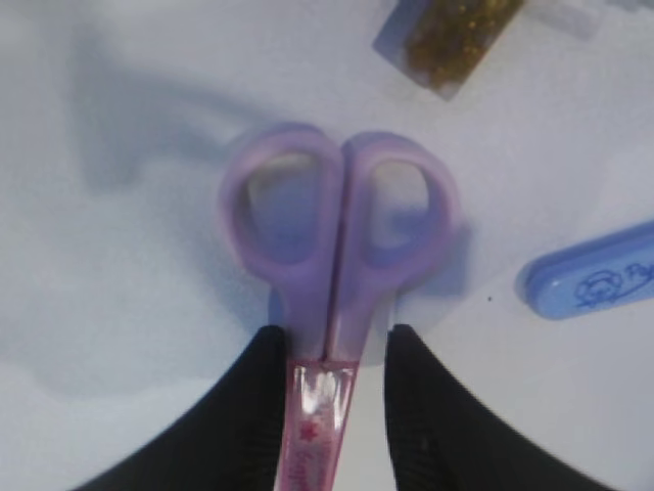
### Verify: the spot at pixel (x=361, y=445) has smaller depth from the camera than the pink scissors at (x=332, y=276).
no

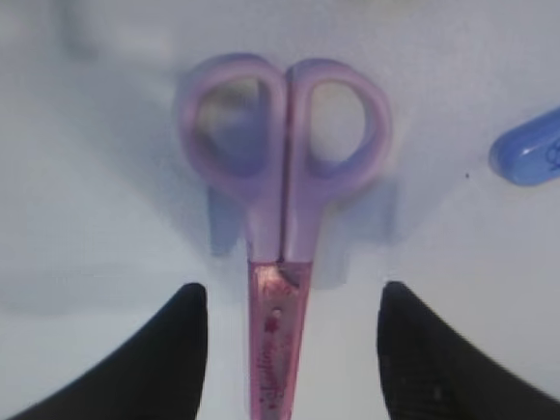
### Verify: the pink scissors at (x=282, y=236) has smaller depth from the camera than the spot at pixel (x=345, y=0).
no

